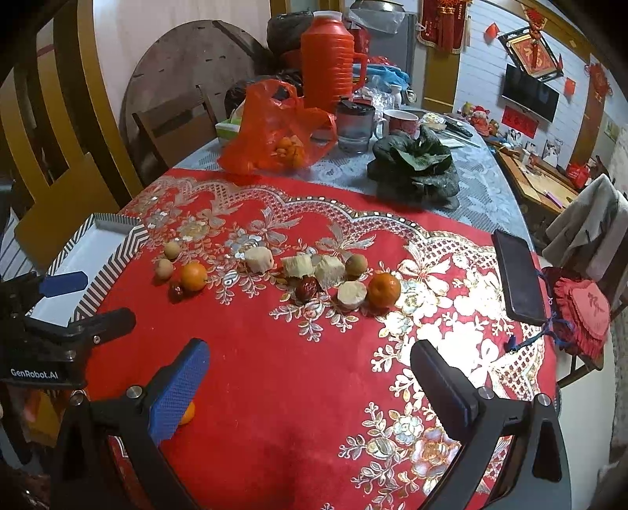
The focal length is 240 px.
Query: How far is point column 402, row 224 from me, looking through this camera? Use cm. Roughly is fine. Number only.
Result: 33
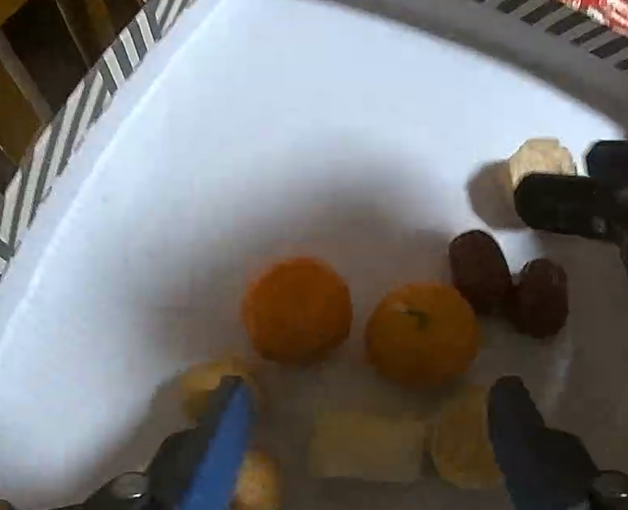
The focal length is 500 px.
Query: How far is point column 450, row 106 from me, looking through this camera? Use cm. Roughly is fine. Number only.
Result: 19
